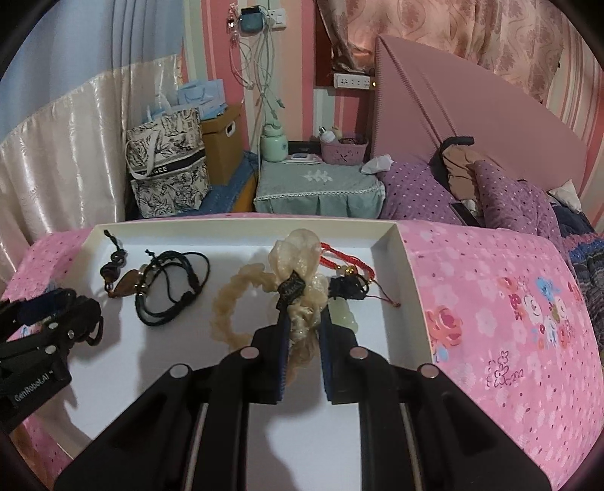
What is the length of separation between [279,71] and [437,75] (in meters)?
0.621

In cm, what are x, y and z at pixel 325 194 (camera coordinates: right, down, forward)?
(7.8, -17.9, 76.2)

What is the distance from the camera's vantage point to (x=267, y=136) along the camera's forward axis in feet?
2.811

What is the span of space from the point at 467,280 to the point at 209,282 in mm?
232

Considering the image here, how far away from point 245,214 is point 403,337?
7.38 inches

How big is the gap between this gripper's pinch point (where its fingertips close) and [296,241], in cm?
4.2

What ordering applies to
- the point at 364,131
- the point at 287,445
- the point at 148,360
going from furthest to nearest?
1. the point at 364,131
2. the point at 148,360
3. the point at 287,445

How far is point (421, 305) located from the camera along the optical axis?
135 mm

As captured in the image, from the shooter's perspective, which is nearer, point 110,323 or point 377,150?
point 110,323

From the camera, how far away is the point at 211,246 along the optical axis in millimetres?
208

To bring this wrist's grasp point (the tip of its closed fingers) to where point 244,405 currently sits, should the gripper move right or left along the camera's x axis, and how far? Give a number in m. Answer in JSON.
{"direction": "left", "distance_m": 0.017}

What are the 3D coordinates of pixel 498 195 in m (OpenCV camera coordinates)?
(0.632, -0.168, 0.535)

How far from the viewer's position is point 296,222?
0.622 feet

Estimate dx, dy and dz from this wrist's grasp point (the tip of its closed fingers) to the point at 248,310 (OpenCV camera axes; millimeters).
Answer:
(-42, 11, 41)

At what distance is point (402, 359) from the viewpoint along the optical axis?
13.9 cm

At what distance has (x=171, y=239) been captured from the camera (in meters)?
0.204

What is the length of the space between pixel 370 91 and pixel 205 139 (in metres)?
0.653

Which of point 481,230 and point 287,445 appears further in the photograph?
point 481,230

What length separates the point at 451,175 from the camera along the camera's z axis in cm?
71.7

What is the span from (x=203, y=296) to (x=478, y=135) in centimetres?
114.8

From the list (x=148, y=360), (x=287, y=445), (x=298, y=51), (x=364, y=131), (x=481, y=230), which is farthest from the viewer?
(x=364, y=131)

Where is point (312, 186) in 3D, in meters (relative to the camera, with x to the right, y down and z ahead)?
(0.037, -0.214, 0.790)

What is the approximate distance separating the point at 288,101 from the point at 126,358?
3.171 ft

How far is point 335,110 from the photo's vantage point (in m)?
0.840

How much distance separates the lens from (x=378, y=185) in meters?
0.774

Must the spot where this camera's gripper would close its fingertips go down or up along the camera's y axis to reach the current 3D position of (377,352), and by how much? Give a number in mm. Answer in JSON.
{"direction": "down", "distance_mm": 37}

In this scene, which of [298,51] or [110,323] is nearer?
[110,323]
